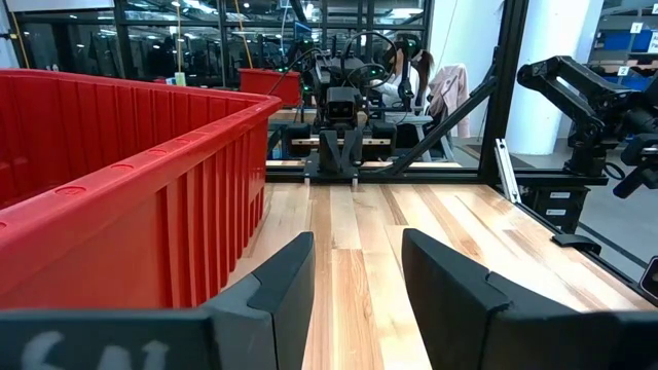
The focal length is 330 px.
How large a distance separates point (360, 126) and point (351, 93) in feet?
0.21

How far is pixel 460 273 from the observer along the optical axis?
2.89 inches

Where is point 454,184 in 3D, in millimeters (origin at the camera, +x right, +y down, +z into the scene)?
(297, -10, 802)

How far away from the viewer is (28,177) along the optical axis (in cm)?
55.8

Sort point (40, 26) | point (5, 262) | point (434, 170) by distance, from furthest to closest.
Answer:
1. point (40, 26)
2. point (434, 170)
3. point (5, 262)

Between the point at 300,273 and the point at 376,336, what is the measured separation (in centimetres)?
29.5

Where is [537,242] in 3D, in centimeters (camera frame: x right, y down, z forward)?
(33.0, 8.6, 53.1)

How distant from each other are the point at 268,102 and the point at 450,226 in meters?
0.37

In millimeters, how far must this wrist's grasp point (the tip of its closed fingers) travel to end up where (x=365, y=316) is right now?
286

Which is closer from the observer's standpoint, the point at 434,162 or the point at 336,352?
the point at 336,352

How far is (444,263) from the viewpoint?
79 mm

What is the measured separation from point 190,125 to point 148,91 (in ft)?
0.29

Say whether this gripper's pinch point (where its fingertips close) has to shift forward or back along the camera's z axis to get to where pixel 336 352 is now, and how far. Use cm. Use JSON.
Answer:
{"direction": "forward", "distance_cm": 20.8}

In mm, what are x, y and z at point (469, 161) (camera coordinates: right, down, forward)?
(359, -70, 867)

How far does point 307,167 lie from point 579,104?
621mm

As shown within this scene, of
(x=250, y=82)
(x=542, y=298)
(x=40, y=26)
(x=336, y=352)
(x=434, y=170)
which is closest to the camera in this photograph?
(x=542, y=298)

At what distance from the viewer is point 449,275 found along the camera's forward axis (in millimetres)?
73

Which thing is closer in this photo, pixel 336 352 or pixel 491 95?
pixel 336 352

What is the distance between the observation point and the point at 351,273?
442mm

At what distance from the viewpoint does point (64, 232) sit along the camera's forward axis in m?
0.10

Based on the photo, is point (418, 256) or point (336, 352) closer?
point (418, 256)

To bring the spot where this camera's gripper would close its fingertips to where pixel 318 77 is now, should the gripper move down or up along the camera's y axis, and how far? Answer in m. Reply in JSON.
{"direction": "up", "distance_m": 0.233}

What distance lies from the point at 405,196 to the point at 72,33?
493.3cm

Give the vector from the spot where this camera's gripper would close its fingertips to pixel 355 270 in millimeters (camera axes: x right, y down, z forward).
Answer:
(22, 92, 341)

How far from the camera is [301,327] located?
0.08m

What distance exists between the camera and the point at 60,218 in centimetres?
10.4

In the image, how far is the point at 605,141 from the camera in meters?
0.73
